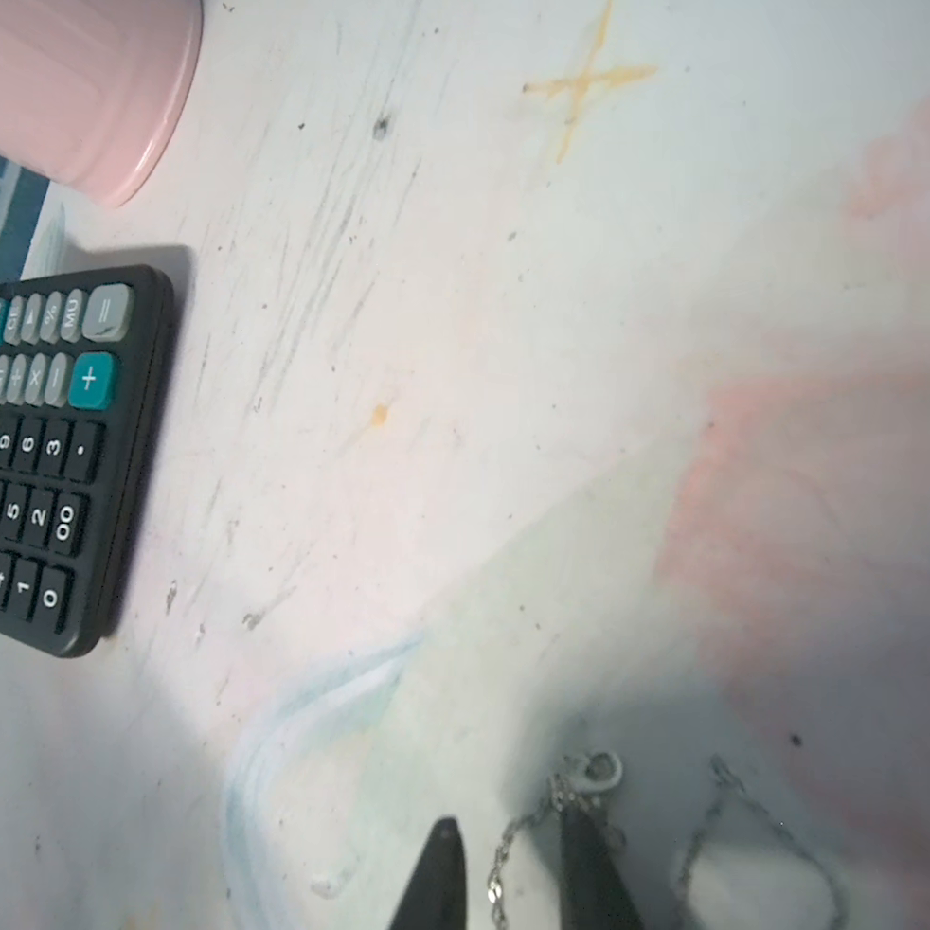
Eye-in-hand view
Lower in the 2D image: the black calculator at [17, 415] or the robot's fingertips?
the robot's fingertips
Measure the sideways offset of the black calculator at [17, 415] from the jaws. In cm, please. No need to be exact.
17cm left
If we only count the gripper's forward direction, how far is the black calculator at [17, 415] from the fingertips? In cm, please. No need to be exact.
15cm
